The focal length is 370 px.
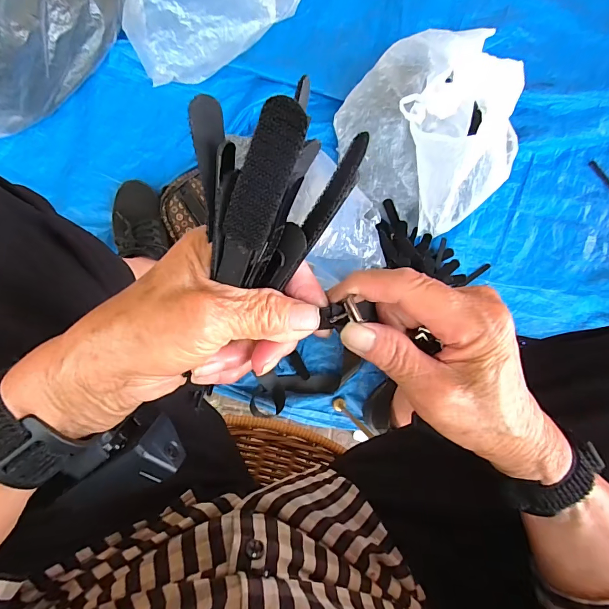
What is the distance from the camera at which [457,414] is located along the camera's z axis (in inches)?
7.00

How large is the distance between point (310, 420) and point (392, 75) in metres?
0.596

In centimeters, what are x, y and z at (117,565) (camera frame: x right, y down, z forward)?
(-12.3, 17.2, 24.7)

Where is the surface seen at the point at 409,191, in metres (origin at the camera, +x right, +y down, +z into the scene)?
(0.179, -0.192, 0.635)

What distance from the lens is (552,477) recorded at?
198mm

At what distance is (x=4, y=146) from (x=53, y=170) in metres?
0.075

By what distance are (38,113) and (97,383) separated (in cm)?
65.1

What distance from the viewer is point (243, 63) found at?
0.650 m

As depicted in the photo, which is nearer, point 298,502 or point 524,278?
point 298,502

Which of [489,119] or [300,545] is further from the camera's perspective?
[489,119]

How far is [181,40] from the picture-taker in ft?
1.868

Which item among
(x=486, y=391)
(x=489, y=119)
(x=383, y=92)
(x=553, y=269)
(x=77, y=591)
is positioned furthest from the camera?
(x=553, y=269)

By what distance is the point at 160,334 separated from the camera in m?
0.154

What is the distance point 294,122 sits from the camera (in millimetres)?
123

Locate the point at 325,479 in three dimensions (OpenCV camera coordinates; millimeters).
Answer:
(18, 155, 331)

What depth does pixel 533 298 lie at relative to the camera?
28.02 inches

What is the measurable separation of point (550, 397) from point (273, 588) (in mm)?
258

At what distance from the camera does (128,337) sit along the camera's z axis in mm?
155

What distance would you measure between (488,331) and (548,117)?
708 mm

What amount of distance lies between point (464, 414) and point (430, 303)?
56mm

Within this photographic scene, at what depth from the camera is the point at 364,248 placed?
566 millimetres

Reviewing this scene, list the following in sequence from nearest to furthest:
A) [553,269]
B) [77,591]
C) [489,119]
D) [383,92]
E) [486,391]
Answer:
[486,391], [77,591], [489,119], [383,92], [553,269]

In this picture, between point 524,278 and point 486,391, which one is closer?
point 486,391
